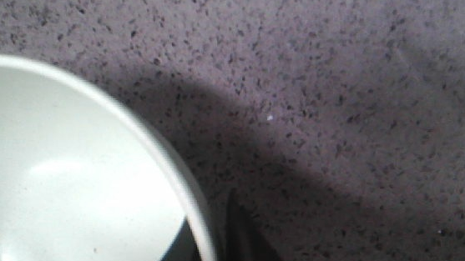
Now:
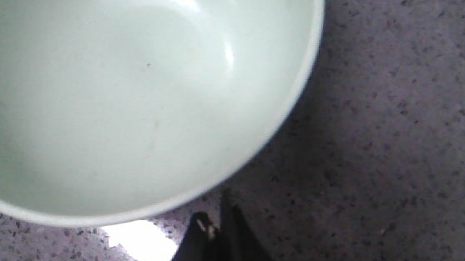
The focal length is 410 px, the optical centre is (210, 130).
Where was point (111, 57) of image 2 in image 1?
[59, 257]
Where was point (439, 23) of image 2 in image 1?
[395, 133]
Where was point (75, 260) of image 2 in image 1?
out of view
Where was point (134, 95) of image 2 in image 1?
out of view
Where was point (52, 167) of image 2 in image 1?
out of view
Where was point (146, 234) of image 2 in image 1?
out of view
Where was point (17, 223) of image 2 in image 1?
out of view
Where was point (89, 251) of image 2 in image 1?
out of view
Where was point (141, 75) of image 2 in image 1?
out of view
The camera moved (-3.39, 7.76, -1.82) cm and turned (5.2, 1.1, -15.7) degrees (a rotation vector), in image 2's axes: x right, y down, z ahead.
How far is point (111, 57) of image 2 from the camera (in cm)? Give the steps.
Same point in image 1: (59, 257)
Lens distortion: small
With the camera's turn undone = (59, 257) rotated by (-5.2, -1.1, 15.7) degrees = (11, 251)
Parallax in y = 251 - 57 = 194 px
Pixels from centre = 251 - 130 = 121 px
Depth = (focal length · move down - pixels from centre · move ahead) / parallax = (410 · 7.76 - 121 · (-1.82)) / 194 = (3181.6 - (-220.22)) / 194 = 3401.82 / 194 = 17.5 cm
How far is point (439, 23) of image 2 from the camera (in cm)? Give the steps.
Same point in image 1: (395, 133)
Lens distortion: small
With the camera's turn undone = (395, 133) rotated by (-5.2, -1.1, 15.7) degrees = (375, 219)
Parallax in y = 219 - 23 = 196 px
Pixels from centre = 219 - 130 = 89 px
Depth = (focal length · move down - pixels from centre · move ahead) / parallax = (410 · 7.76 - 89 · (-1.82)) / 196 = (3181.6 - (-161.98)) / 196 = 3343.58 / 196 = 17.1 cm
